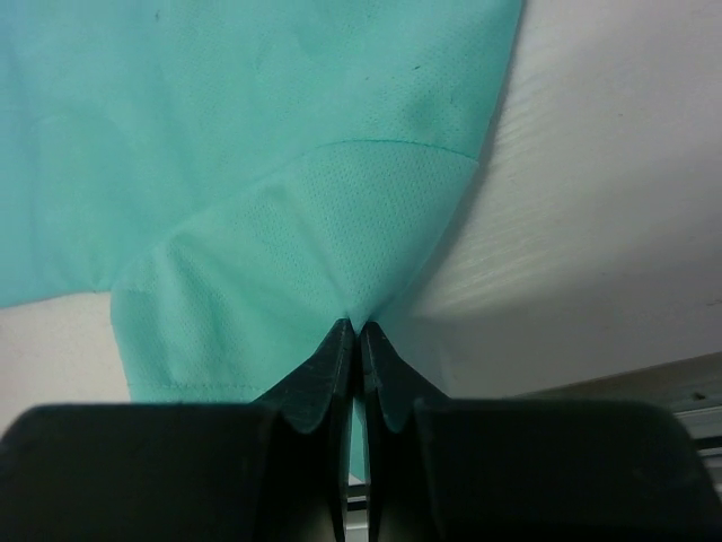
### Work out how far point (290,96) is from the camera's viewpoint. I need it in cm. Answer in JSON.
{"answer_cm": 16.6}

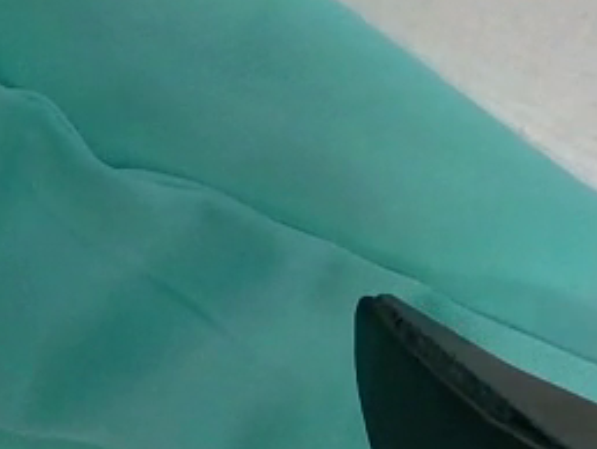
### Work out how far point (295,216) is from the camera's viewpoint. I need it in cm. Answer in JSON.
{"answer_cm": 20.8}

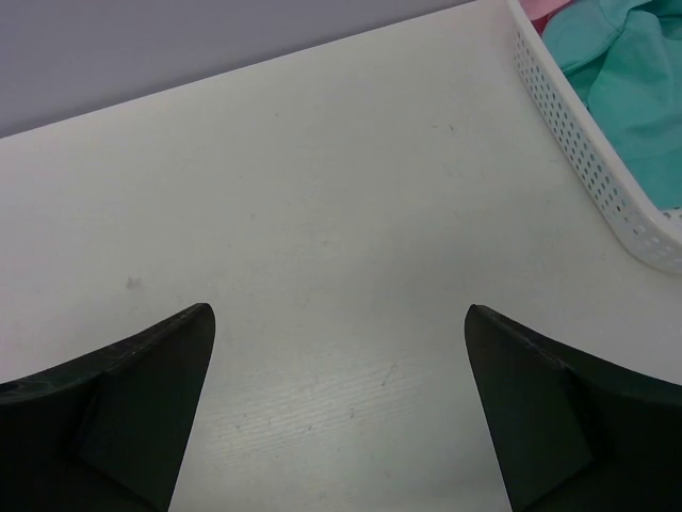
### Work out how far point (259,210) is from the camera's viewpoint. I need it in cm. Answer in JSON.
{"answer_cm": 43.8}

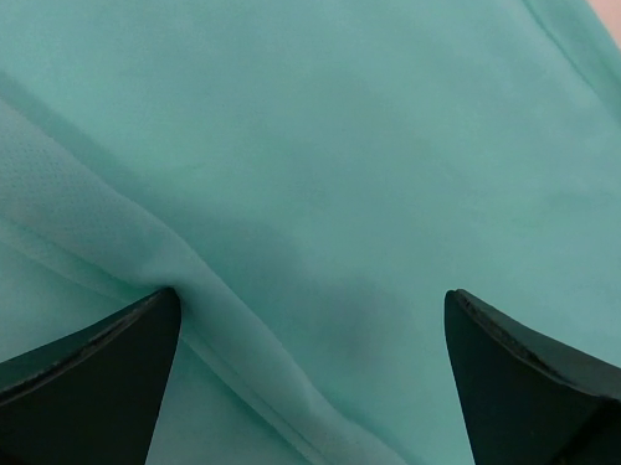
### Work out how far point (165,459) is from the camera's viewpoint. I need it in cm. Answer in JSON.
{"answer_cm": 16.7}

